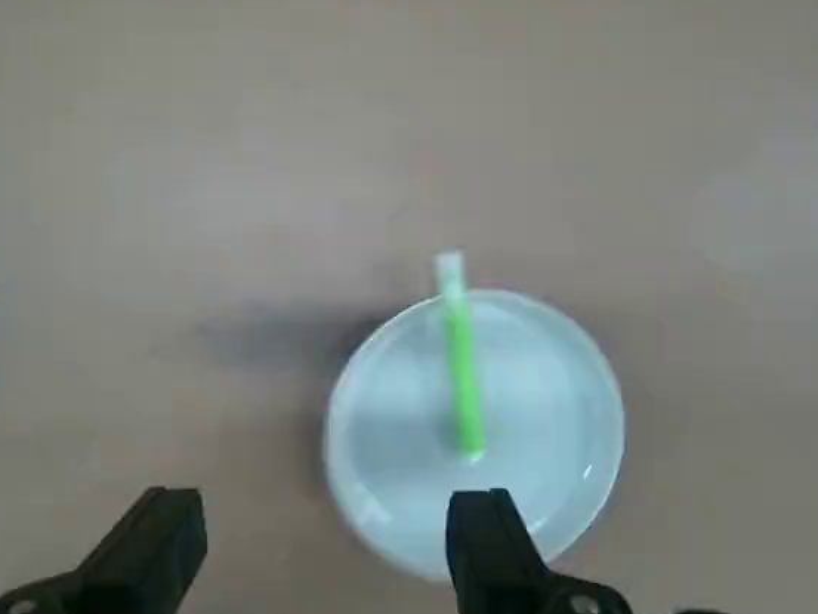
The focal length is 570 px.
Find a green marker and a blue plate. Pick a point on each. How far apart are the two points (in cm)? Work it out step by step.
Green marker: at (459, 361), depth ~ 36.1 cm
Blue plate: at (546, 472), depth ~ 37.0 cm
Difference in the image plane ~ 9.3 cm
Depth difference = 37.0 - 36.1 = 0.9 cm
Straight-line distance = sqrt(difference in the image plane**2 + depth difference**2) = sqrt(9.3**2 + 0.9**2) = 9.3 cm
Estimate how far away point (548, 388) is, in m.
0.37
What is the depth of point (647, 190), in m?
0.37
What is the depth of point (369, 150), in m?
0.36
